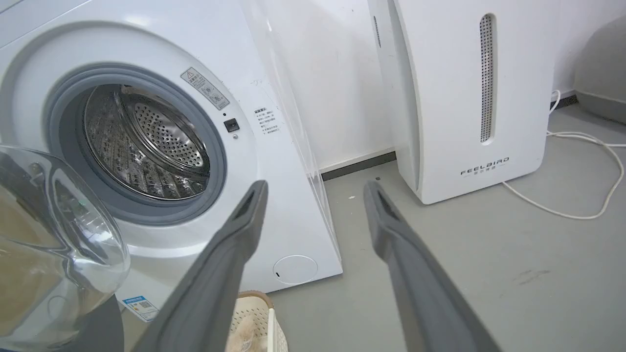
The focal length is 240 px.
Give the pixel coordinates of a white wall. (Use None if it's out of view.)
(333, 74)

